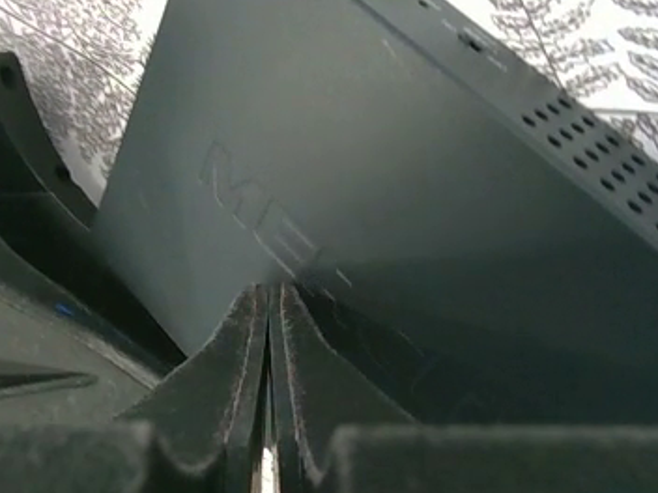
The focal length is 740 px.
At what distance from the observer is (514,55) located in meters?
0.132

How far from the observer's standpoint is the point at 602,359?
0.375ft

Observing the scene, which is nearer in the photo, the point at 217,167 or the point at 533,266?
the point at 533,266

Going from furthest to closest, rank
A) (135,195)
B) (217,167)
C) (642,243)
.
(135,195) → (217,167) → (642,243)

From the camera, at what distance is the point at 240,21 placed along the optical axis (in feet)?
0.445

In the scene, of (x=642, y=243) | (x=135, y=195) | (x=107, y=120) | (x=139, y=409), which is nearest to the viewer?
(x=139, y=409)

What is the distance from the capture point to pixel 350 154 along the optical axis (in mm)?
131

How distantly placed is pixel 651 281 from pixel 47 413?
135mm

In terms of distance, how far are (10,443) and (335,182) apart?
104 mm

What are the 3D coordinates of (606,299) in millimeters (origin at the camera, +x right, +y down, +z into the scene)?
(41, 8, 111)

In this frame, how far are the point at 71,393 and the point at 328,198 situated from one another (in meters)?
0.082

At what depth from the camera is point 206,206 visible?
15.8 centimetres

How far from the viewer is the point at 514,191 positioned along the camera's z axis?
114 millimetres

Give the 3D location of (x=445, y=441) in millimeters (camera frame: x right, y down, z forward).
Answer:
(5, 9, 35)

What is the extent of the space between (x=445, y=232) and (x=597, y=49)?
0.131ft

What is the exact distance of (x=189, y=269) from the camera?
6.63 inches

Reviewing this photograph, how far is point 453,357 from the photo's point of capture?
13.0 centimetres

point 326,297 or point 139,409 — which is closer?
point 139,409

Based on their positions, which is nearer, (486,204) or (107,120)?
(486,204)

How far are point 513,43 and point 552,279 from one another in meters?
0.045

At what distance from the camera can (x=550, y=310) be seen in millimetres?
117

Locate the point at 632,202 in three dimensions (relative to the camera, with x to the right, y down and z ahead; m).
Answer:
(0.045, -0.007, 0.112)
